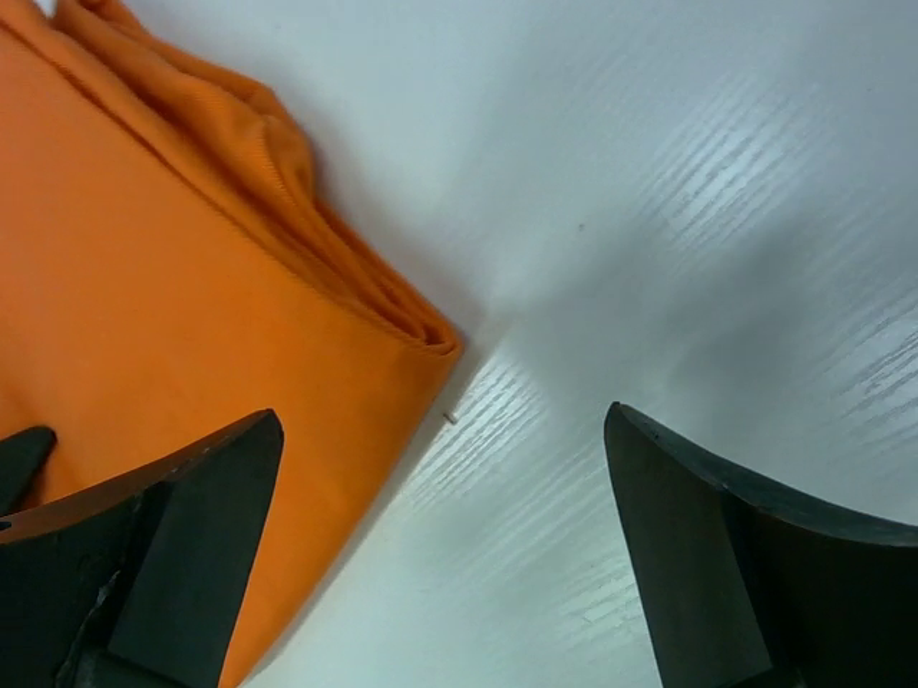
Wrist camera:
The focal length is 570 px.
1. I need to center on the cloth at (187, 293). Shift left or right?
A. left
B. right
A. left
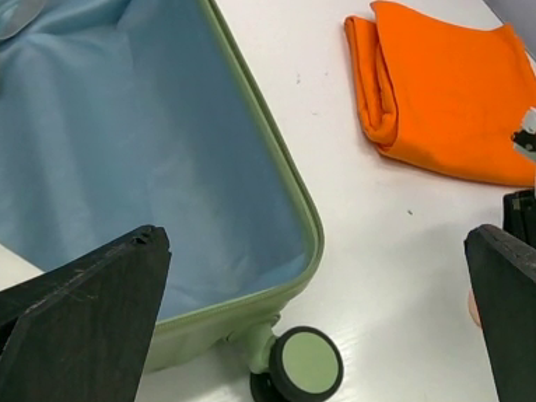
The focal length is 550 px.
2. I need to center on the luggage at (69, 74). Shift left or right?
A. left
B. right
A. left
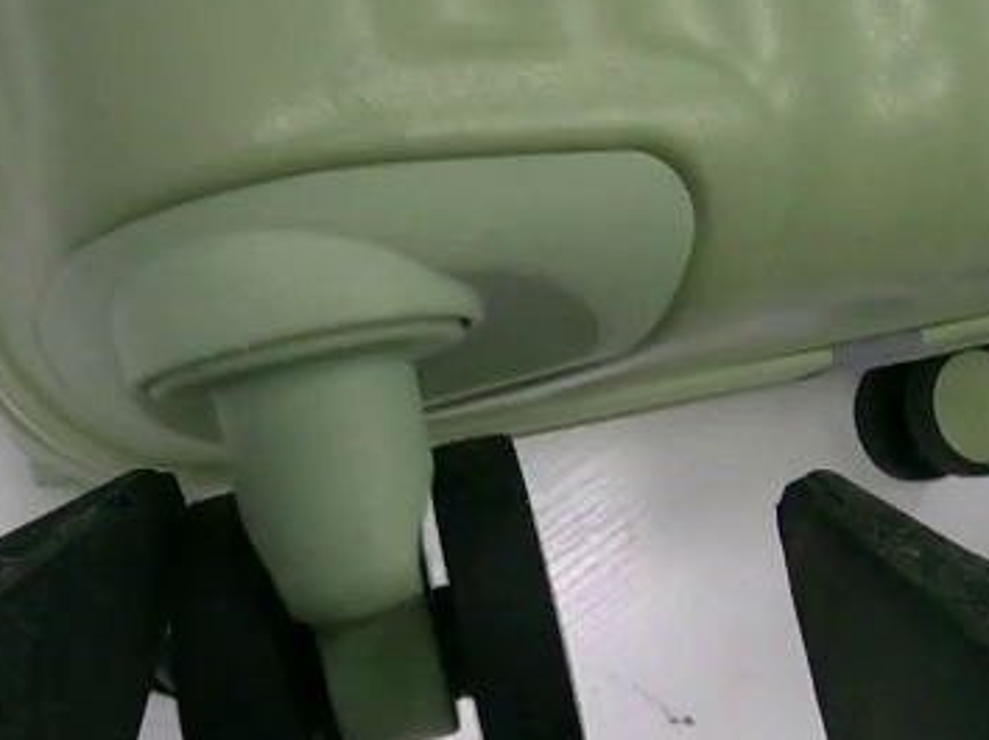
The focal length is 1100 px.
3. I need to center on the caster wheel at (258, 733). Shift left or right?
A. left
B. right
A. left
